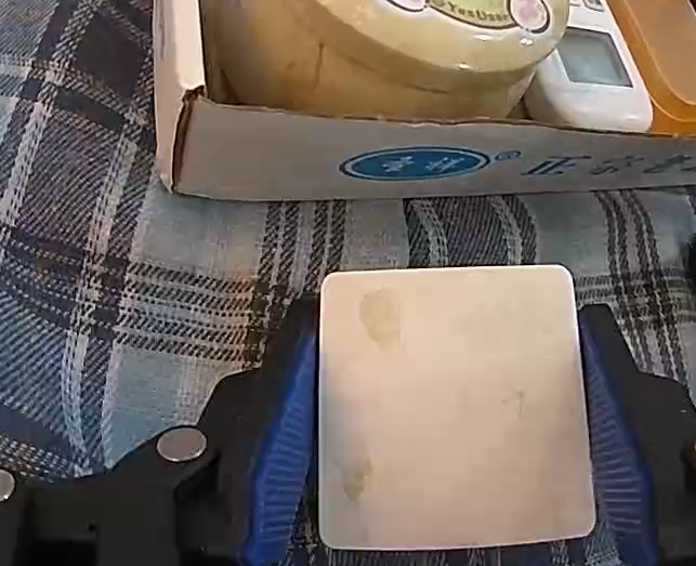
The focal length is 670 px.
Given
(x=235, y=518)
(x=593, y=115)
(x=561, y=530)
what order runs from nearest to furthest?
1. (x=235, y=518)
2. (x=561, y=530)
3. (x=593, y=115)

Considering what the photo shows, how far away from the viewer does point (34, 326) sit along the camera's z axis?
11.2 cm

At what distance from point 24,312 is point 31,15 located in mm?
68

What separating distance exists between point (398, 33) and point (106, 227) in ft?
0.216

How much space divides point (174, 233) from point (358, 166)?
0.125 ft

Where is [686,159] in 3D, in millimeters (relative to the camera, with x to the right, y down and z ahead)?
(87, -30, 154)

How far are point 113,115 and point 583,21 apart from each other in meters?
0.129

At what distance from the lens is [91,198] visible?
122 millimetres

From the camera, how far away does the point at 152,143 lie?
0.131 m

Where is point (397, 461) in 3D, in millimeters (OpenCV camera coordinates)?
(8, 30, 109)

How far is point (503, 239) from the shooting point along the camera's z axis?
0.498 ft

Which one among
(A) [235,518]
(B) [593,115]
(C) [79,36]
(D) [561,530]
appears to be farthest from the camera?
(B) [593,115]

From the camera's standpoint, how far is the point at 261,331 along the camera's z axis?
0.127 metres

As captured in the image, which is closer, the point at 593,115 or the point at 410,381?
the point at 410,381

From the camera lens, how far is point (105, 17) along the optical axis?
0.136 m

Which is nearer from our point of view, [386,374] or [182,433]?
[182,433]

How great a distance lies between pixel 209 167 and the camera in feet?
0.377

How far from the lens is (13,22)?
12.8 cm

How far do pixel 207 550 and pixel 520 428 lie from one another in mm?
57

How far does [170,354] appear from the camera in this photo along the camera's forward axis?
12.1cm

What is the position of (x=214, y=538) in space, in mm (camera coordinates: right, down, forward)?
(-16, 31, 75)

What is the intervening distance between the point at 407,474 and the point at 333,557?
0.082 ft

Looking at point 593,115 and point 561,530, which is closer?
point 561,530
